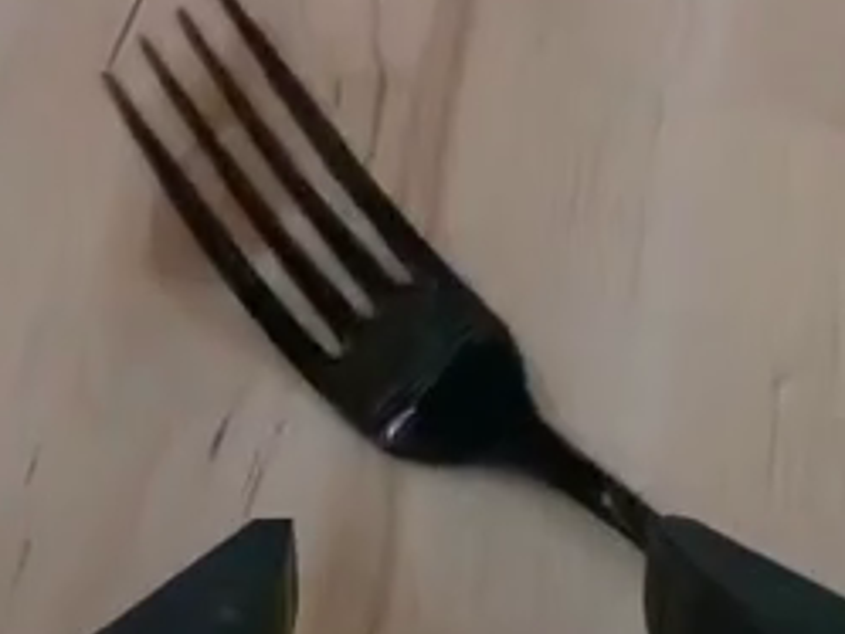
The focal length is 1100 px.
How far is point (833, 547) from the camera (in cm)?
14.8
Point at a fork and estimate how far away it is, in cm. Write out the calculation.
Pixel: (412, 357)
Edges: (298, 369), (437, 255)
Span in the image = sqrt((437 - 298)^2 + (369 - 255)^2) = 180 px
Actual span: about 2.5 cm
Distance from the camera = focal length * actual span / span in the image = 1100 * 2.5 / 180 = 15.3 cm
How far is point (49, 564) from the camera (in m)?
0.13
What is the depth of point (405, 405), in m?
0.14
